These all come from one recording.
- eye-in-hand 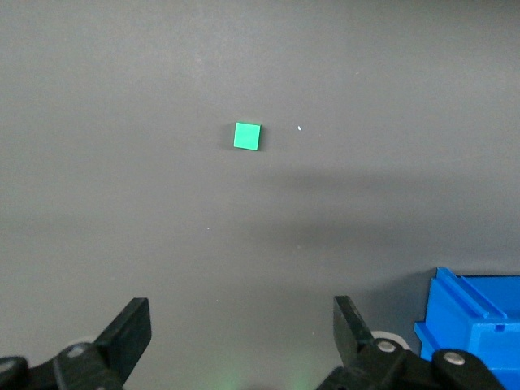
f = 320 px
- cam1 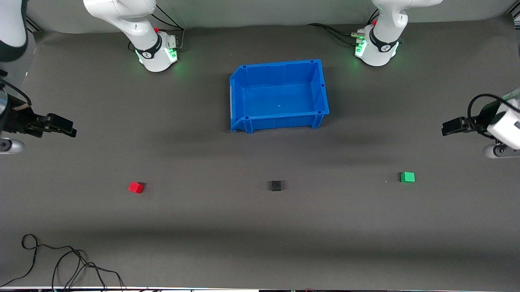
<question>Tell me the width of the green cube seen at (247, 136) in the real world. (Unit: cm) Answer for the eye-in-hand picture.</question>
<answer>3.8</answer>
